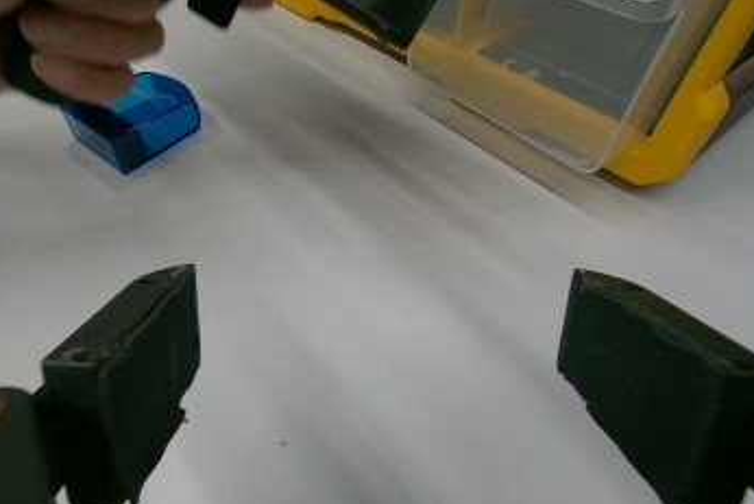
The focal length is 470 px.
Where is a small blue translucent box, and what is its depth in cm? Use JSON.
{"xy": [129, 129], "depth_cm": 24.0}
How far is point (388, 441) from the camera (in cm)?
15.6
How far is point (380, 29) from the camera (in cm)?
16.2
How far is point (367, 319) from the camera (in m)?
0.186
